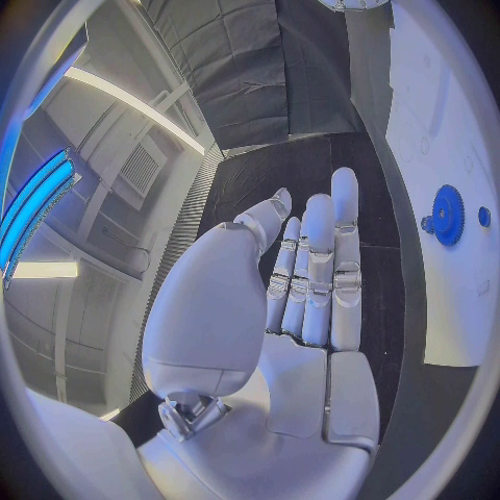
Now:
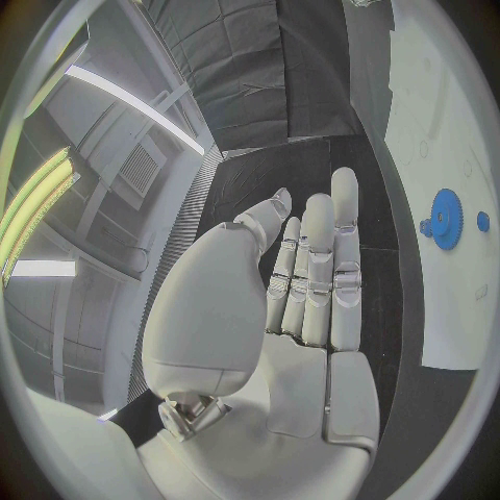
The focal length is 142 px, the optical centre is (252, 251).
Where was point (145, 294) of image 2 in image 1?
[146, 294]
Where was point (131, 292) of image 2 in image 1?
[133, 292]
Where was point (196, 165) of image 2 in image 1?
[196, 164]
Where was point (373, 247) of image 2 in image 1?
[374, 245]
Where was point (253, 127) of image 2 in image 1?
[253, 126]
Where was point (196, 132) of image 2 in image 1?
[196, 132]
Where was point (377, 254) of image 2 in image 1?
[379, 252]
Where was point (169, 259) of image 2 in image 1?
[170, 259]
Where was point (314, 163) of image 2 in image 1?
[314, 160]
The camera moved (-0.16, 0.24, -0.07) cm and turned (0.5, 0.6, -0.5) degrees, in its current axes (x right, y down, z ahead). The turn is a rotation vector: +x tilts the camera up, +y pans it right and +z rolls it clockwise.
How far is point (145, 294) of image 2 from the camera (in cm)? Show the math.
In image 1: (146, 294)
Lens distortion: too large to triangulate
Depth ≈ 109.3 cm
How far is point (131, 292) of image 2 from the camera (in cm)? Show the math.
In image 1: (133, 292)
Lens distortion: too large to triangulate
Depth ≈ 114.9 cm
